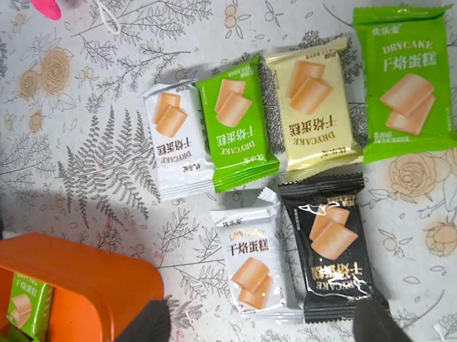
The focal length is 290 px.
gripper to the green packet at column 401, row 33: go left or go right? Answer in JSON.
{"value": "right"}
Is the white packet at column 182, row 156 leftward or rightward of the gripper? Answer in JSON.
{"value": "left"}
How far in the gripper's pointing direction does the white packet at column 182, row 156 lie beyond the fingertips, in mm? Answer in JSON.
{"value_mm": 135}
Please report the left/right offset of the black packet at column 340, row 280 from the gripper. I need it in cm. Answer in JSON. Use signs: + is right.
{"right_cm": 4.8}
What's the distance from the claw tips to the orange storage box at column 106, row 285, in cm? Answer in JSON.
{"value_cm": 16.8}
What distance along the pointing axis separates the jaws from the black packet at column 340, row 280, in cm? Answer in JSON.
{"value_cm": 6.7}
